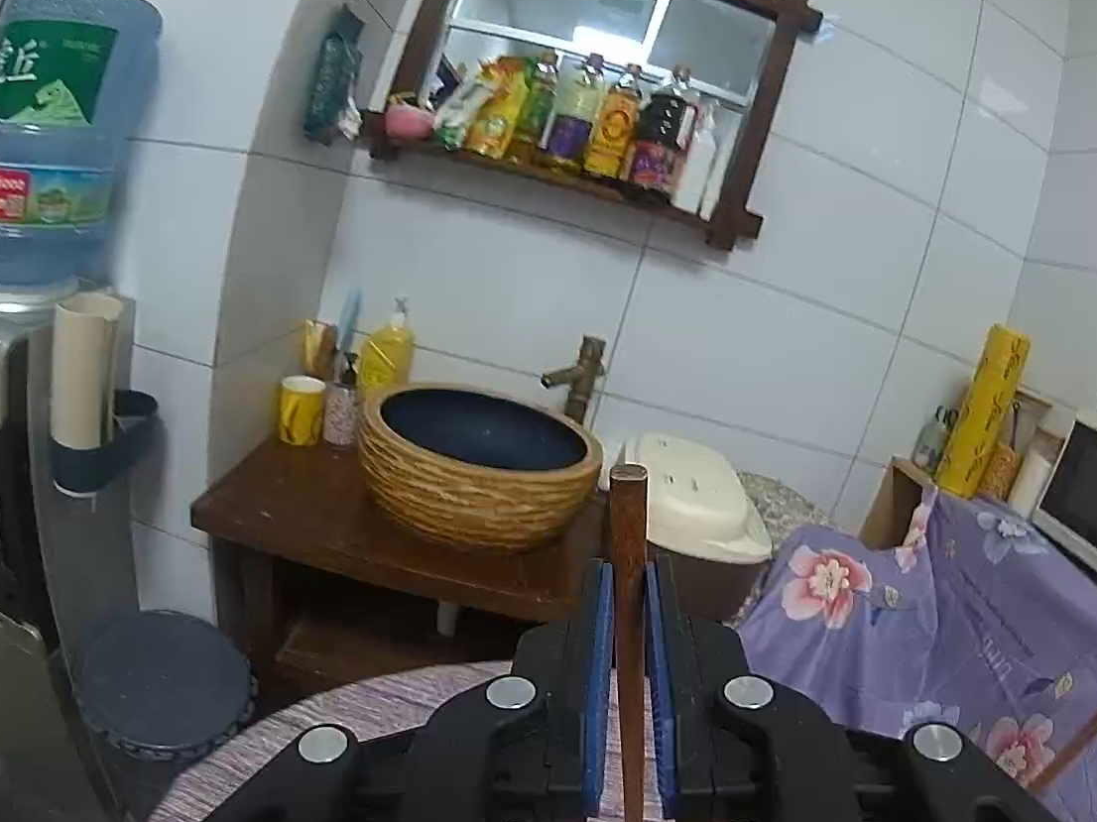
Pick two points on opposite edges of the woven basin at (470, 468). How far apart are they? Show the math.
Actual size ≈ 33.3 cm
Edge pixels: (358, 438), (585, 500)
Size in the image = √((585 - 358)² + (500 - 438)²) = 235 px
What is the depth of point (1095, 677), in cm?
62.3
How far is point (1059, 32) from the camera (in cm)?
102.6
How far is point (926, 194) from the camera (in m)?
1.138
